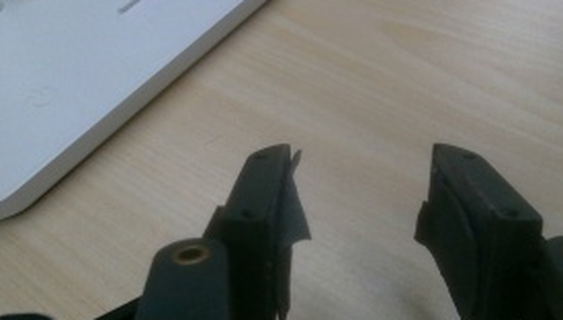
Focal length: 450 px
Prompt: I'd like the distance from the camera to the spot at 367,308. Reply in plain English.
Response: The spot at 367,308 lies at roughly 0.125 m from the camera.

Prompt: Depth to the spot at 498,35, please. Reply in plain English.
Response: The camera depth at the spot at 498,35 is 0.176 m.

Prompt: Which object has the greater depth, the spot at 410,280 or the spot at 394,115? Reply in plain English.
Response: Of the spot at 410,280 and the spot at 394,115, the camera is farther from the spot at 394,115.

Prompt: Determine whether the spot at 183,40 is positioned farther from the camera than the spot at 306,296.
Response: yes

Prompt: depth of the spot at 334,265
Reply in plain English.
Response: The spot at 334,265 sits 0.133 m from the camera.

